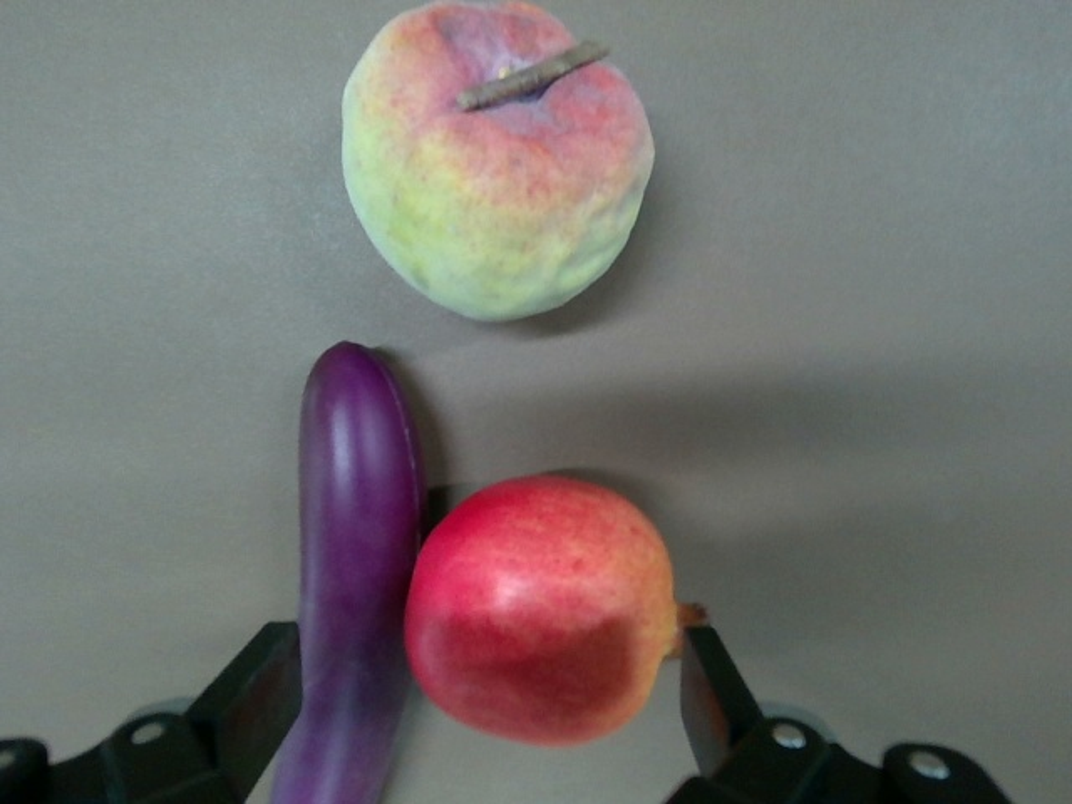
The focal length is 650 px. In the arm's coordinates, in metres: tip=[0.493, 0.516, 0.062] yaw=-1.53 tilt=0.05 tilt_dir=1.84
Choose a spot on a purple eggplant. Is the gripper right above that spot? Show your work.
Purple eggplant: at (362, 476)
Where the gripper would land: (497, 640)
Gap right in the picture: about -0.041 m
Gap up in the picture: about 0.037 m
Picture right, in the arm's axes = (cos(yaw), sin(yaw)) = (cos(-1.53), sin(-1.53)) = (0.041, -0.999)
Picture up, in the arm's axes = (-sin(yaw), cos(yaw)) = (0.999, 0.041)
Move = gap right * picture right + gap up * picture up = -0.041 * (0.041, -0.999) + 0.037 * (0.999, 0.041) = (0.035, 0.042) m
Target = tip + move = (0.493, 0.516) + (0.035, 0.042) = (0.528, 0.558) m
Distance to move = sqrt(0.035^2 + 0.042^2) = 0.055 m
Lined up (within 0.02 m)? 0.055 >= 0.02, so no
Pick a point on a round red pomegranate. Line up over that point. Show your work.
Round red pomegranate: at (541, 610)
Where the gripper would land: (497, 640)
Gap right in the picture: about 0.011 m
Gap up in the picture: about 0.011 m
Picture right, in the arm's axes = (cos(yaw), sin(yaw)) = (cos(-1.53), sin(-1.53)) = (0.041, -0.999)
Picture up, in the arm's axes = (-sin(yaw), cos(yaw)) = (0.999, 0.041)
Move = gap right * picture right + gap up * picture up = 0.011 * (0.041, -0.999) + 0.011 * (0.999, 0.041) = (0.011, -0.011) m
Target = tip + move = (0.493, 0.516) + (0.011, -0.011) = (0.504, 0.505) m
Distance to move = sqrt(0.011^2 + (-0.011)^2) = 0.016 m
Lined up already (within 0.02 m)? 0.016 < 0.02, so yes
